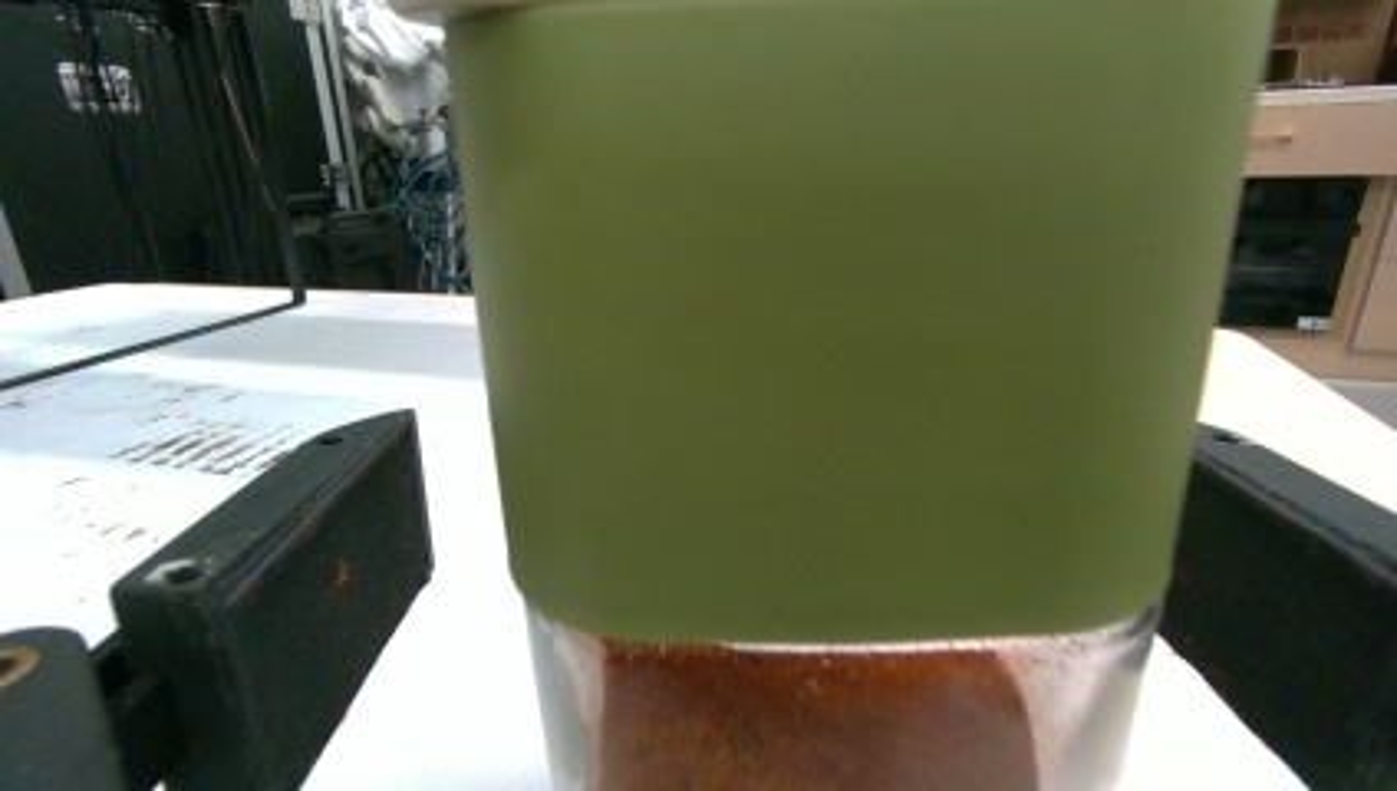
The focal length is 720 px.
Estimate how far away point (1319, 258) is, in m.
2.122
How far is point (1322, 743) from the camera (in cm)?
6.4
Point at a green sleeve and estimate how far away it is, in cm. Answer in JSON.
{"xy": [858, 298], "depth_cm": 4.0}
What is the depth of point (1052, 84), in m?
0.036
